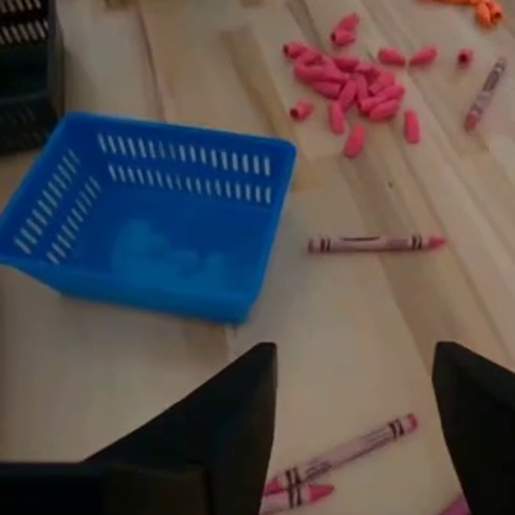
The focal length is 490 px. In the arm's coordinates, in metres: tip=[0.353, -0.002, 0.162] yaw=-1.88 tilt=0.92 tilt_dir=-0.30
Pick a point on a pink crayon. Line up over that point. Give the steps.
Pink crayon: pixel (349, 452)
Spot straight below the gripper: (336, 489)
Gap right in the picture ≈ 0.007 m
Gap up in the picture ≈ 0.019 m
Picture right, in the arm's axes = (cos(yaw), sin(yaw)) = (cos(-1.88), sin(-1.88)) = (-0.304, -0.953)
Picture up, in the arm's axes = (-sin(yaw), cos(yaw)) = (0.953, -0.304)
Move = gap right * picture right + gap up * picture up = 0.007 * (-0.304, -0.953) + 0.019 * (0.953, -0.304) = (0.016, -0.012) m
Goal = tip + move = (0.353, -0.002) + (0.016, -0.012) = (0.369, -0.014) m
Length of the move = sqrt(0.016^2 + (-0.012)^2) = 0.02000 m
Lined up before moving (within 0.02 m)? 0.02000 >= 0.02, so no
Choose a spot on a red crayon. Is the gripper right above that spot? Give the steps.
Red crayon: pixel (483, 97)
Spot straight below the gripper: (336, 489)
Gap right in the picture ≈ 0.124 m
Gap up in the picture ≈ 0.294 m
Picture right, in the arm's axes = (cos(yaw), sin(yaw)) = (cos(-1.88), sin(-1.88)) = (-0.304, -0.953)
Picture up, in the arm's axes = (-sin(yaw), cos(yaw)) = (0.953, -0.304)
Move = gap right * picture right + gap up * picture up = 0.124 * (-0.304, -0.953) + 0.294 * (0.953, -0.304) = (0.242, -0.208) m
Goal = tip + move = (0.353, -0.002) + (0.242, -0.208) = (0.595, -0.210) m
Length of the move = sqrt(0.242^2 + (-0.208)^2) = 0.319 m
Lined up (within 0.02 m)? 0.319 >= 0.02, so no
